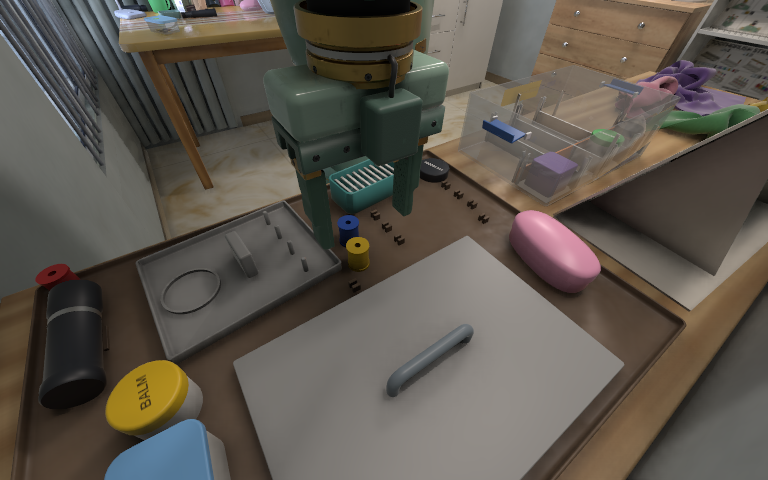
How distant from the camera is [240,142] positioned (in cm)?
222.2

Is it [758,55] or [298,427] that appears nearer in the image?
[298,427]

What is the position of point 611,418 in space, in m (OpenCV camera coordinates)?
(0.205, 0.161, 0.277)

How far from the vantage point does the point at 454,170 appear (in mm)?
540

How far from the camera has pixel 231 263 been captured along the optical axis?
0.39m

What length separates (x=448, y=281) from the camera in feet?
1.19

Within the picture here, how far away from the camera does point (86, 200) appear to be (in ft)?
2.49

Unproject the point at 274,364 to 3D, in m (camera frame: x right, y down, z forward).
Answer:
(-0.104, 0.118, 0.290)

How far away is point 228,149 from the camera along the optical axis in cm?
215.0

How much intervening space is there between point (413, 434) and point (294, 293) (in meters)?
0.19

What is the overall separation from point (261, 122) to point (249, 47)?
1.00 metres

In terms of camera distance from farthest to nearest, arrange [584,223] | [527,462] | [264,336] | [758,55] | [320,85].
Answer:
1. [758,55]
2. [584,223]
3. [264,336]
4. [527,462]
5. [320,85]

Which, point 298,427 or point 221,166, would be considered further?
point 221,166

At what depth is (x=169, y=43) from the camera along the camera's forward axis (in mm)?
1304

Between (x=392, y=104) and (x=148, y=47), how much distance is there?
1656mm

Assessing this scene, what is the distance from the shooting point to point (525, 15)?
2691 millimetres

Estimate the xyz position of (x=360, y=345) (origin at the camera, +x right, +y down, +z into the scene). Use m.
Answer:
(-0.023, 0.105, 0.305)

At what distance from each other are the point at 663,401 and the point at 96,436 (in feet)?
1.65

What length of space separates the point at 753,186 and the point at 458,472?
430 mm

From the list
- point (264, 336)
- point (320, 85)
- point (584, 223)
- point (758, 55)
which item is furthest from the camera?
point (758, 55)

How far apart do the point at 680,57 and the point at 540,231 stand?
89.59 inches

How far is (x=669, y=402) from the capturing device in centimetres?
28.7

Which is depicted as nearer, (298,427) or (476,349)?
(298,427)
